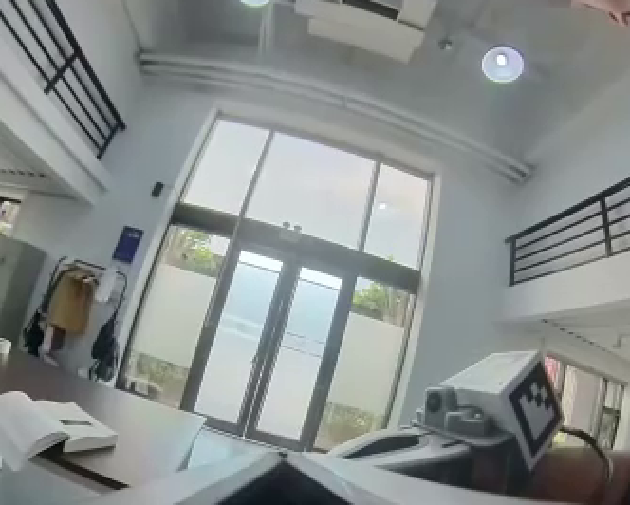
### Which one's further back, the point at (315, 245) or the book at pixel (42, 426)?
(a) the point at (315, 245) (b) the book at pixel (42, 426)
a

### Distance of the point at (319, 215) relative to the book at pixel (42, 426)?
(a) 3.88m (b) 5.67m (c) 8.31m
a

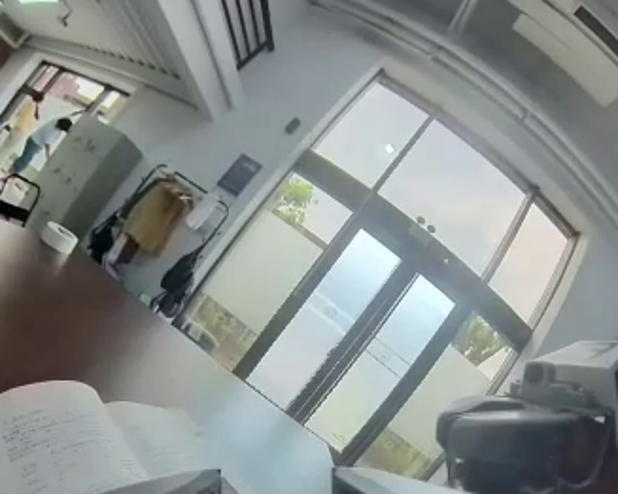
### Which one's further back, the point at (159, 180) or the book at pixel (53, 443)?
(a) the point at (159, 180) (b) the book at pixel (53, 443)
a

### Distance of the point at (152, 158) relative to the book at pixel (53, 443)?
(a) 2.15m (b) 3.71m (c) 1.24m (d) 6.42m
b

